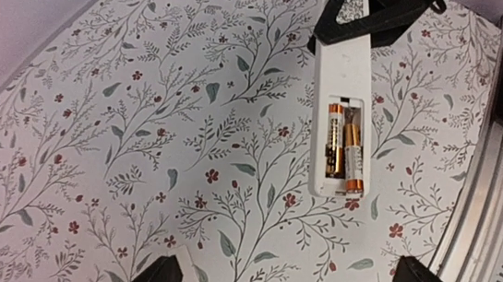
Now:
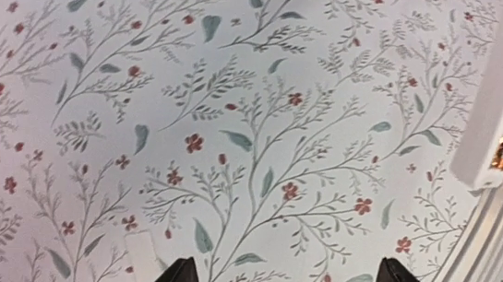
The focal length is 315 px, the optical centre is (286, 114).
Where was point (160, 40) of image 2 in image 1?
[177, 107]
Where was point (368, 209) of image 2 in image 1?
[357, 205]
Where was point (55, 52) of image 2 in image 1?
[100, 127]
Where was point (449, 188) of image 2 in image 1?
[429, 177]
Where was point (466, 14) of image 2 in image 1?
[423, 32]
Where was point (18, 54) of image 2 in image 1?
[70, 132]
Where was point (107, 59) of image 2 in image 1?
[140, 126]
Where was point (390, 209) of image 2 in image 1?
[377, 202]
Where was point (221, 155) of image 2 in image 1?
[233, 181]
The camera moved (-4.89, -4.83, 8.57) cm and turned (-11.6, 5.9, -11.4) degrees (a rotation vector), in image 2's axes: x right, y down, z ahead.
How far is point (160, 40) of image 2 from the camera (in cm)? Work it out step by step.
Same point in image 1: (177, 107)
Lens distortion: too large to triangulate
Depth: about 29.3 cm
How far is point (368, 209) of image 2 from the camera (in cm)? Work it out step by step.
Same point in image 1: (357, 205)
Lens distortion: too large to triangulate
Depth: about 28.9 cm
